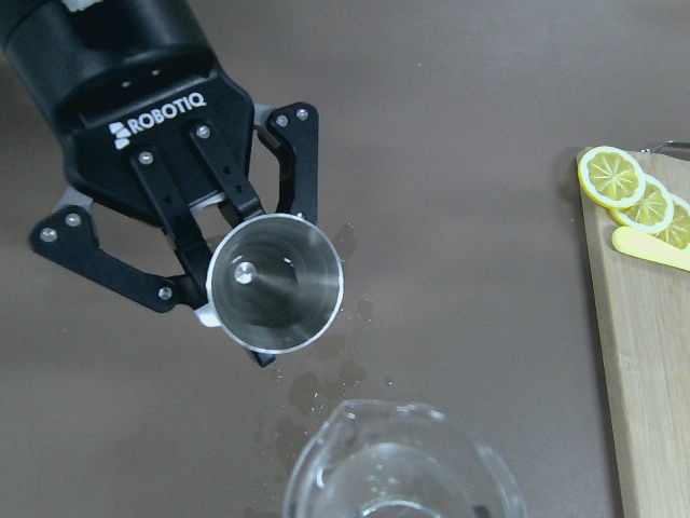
Is the cup at (x=275, y=283) or the surface at (x=352, y=135) the nearer one?
A) the cup at (x=275, y=283) B) the surface at (x=352, y=135)
A)
Is the surface at (x=524, y=166) or the surface at (x=490, y=398) the nearer one?
A) the surface at (x=490, y=398) B) the surface at (x=524, y=166)
A)
Is the surface at (x=606, y=315) or the surface at (x=173, y=140) the nearer one?
A) the surface at (x=606, y=315) B) the surface at (x=173, y=140)
B)
How far is the surface at (x=490, y=398) located from the cup at (x=275, y=283)?
A) 23.8 cm B) 68.4 cm C) 40.4 cm
A)
Distance between the surface at (x=524, y=166) and the surface at (x=661, y=244) please
A) 1.6 cm B) 3.3 cm C) 6.4 cm D) 12.6 cm
D)
How far does the surface at (x=493, y=285) lie from the point of view of this shot?
A) 40.2 cm B) 71.4 cm C) 22.6 cm
A)
